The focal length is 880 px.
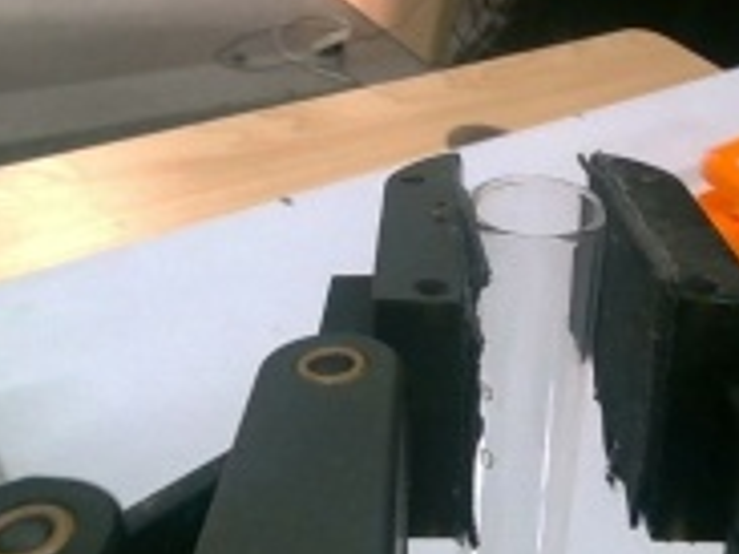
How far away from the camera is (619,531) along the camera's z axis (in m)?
0.289

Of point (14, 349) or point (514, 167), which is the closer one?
point (14, 349)

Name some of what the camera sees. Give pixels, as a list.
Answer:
- clear glass test tube (522, 357)

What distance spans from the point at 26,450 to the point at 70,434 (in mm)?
14

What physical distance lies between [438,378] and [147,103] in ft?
5.716

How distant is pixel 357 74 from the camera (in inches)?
76.13

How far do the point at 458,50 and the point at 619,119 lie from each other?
154.8 cm

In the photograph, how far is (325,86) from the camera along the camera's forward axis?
1.873 m

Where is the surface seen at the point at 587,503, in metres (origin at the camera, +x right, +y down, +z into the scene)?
(0.074, 0.076, 0.295)

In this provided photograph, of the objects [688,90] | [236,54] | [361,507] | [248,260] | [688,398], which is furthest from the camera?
[236,54]

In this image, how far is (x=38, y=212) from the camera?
404 mm

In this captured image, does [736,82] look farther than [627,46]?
No

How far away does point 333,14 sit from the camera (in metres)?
2.160

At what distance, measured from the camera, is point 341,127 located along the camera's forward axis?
49.8 cm

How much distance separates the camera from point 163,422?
29.8 cm

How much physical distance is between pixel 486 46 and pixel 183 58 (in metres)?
0.684

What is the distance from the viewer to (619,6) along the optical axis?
4.862ft

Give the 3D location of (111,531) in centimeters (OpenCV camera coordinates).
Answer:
(-1.7, 1.7, 6.2)
